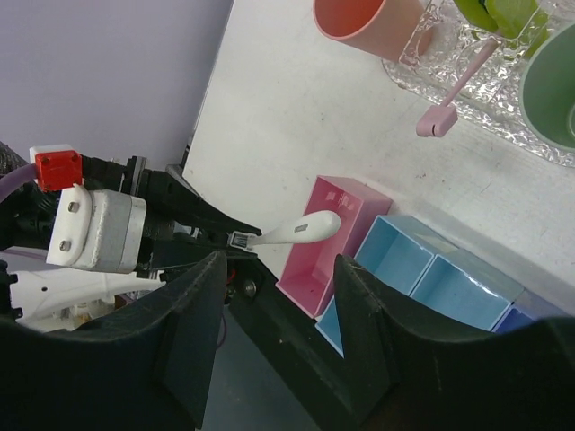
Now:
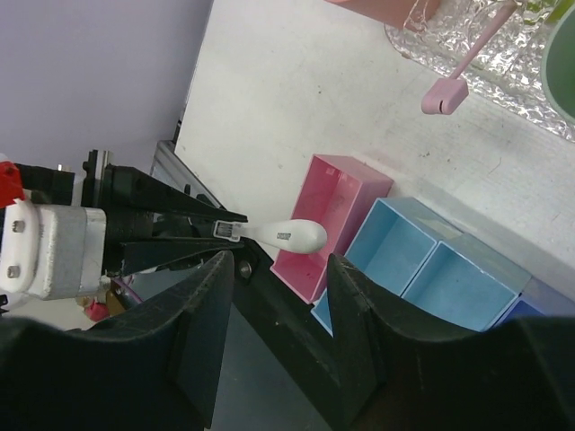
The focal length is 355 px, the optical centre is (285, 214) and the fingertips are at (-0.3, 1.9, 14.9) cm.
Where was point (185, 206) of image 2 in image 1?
[207, 213]
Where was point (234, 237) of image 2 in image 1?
[249, 248]
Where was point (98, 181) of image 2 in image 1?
[135, 183]
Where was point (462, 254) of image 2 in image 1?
[458, 266]
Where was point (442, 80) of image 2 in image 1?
[434, 107]
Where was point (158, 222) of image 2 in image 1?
[177, 232]
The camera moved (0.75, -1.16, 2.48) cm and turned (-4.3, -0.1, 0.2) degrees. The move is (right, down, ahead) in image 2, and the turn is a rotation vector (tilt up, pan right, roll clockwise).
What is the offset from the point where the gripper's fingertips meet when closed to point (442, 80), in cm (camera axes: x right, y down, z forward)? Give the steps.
In image 1: (434, 107)
Lens distortion: small
With the camera's turn undone = (434, 107) rotated by (4.3, 0.1, -0.2) degrees = (438, 77)
Parallax in x = 438 - 442 = -4 px, too small to triangulate
Depth by eye ~ 25.7 cm
Right of the camera ~ 11.5 cm
Down from the camera ~ -9.8 cm
Offset = (right, down, depth) - fingertips = (11.5, -9.8, 25.7) - (-0.3, 1.9, 14.9) = (11.8, -11.7, 10.8) cm
Between the fingers? no
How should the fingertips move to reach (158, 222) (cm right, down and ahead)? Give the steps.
In image 1: (177, 232)
Lens distortion: small
With the camera's turn undone = (177, 232) rotated by (4.3, 0.1, -0.2) degrees = (178, 206)
Parallax in x = 178 - 158 = 20 px
Pixels from centre = 178 - 285 = -107 px
Depth = (focal length * move right - pixels from centre * move ahead) / parallax = (355 * 0.75 - (-107) * 2.48) / 20 = (266.25 - (-265.36)) / 20 = 531.61 / 20 = 26.6 cm
Right of the camera = (x - centre x) * depth / focal length = (158 - 285) * 26.6 / 355 = -9.5 cm
Down from the camera = (y - centre y) * depth / focal length = (222 - 214) * 26.6 / 355 = 0.6 cm
Offset = (right, down, depth) - fingertips = (-9.5, 0.6, 26.6) - (-0.3, 1.9, 14.9) = (-9.2, -1.3, 11.7) cm
Between the fingers? no
